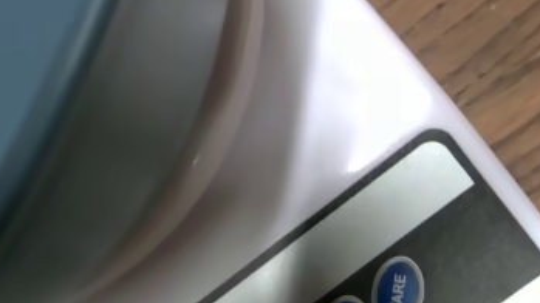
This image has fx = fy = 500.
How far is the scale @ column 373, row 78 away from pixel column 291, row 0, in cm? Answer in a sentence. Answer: Measured point to point, the scale @ column 373, row 78 and pixel column 291, row 0 are 2.6cm apart.
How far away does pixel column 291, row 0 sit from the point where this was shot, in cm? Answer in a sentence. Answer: Pixel column 291, row 0 has a depth from the camera of 11.8cm.
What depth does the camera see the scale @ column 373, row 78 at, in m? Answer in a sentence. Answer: From the viewpoint of this photo, the scale @ column 373, row 78 is 0.112m away.
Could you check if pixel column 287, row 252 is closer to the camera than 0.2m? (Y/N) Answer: Y.
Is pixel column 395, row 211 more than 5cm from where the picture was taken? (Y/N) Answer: Y.
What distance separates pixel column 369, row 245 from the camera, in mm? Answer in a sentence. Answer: From the viewpoint of this photo, pixel column 369, row 245 is 108mm away.
